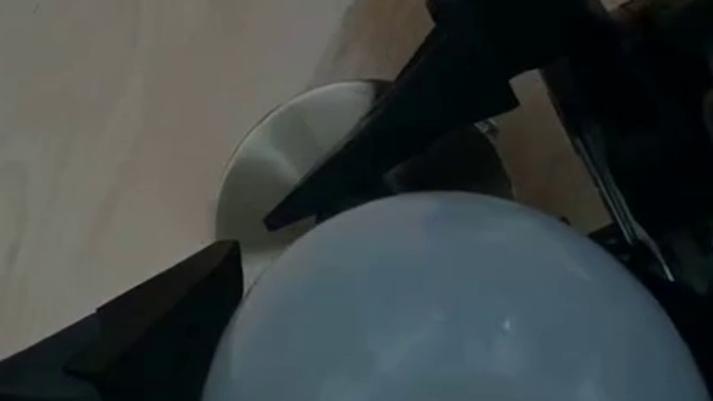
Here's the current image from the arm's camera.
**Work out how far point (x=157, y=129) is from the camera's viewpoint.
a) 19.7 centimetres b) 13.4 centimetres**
a) 19.7 centimetres

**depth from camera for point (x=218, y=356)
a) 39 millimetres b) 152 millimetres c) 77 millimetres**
c) 77 millimetres

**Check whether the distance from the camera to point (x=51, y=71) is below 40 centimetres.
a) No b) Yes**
b) Yes

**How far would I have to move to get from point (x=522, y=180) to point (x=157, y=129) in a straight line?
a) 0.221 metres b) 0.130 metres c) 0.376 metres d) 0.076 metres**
b) 0.130 metres

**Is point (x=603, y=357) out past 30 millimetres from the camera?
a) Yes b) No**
a) Yes

